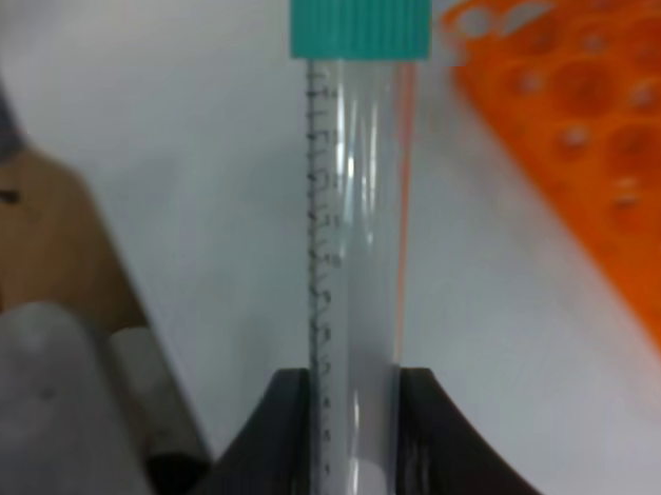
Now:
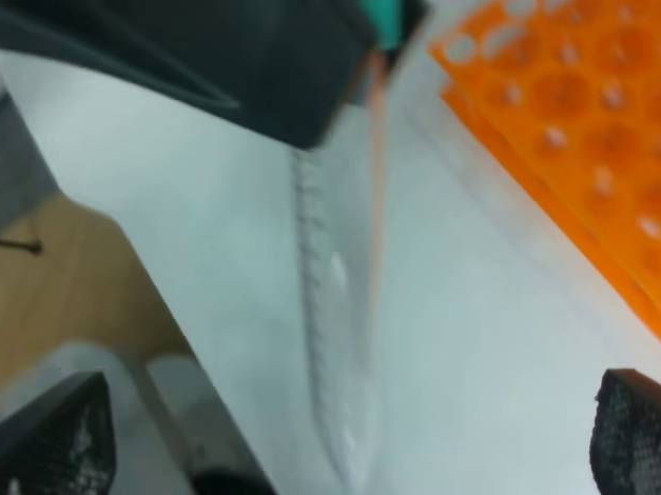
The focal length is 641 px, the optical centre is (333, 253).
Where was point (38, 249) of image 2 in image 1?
[15, 199]
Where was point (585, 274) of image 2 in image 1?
[590, 295]
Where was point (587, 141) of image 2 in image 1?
[612, 144]
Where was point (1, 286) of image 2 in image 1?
out of view
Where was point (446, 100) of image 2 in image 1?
[453, 82]
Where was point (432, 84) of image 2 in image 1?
[440, 62]
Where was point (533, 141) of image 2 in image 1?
[550, 138]
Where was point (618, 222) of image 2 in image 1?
[638, 242]
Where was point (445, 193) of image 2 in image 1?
[442, 187]
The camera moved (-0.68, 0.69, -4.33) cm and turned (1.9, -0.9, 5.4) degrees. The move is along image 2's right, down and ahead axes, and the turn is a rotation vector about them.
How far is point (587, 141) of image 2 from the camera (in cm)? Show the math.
Match in image 1: (612, 144)
Lens distortion: small
Without the rotation = (612, 144) rotated by (-1.9, 0.9, -5.4) degrees = (612, 139)
Shift in x = 612 - 587 = 25 px
Pixels from centre = 612 - 333 = 279 px
Depth = (focal length * move right - pixels from centre * move ahead) / shift = (641 * (-0.68) - 279 * (-4.33)) / 25 = (-435.88 - (-1208.07)) / 25 = 772.19 / 25 = 30.9 cm
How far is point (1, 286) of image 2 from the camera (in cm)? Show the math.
Match in image 1: out of view, so can't triangulate
Depth by eye ~ 147.2 cm
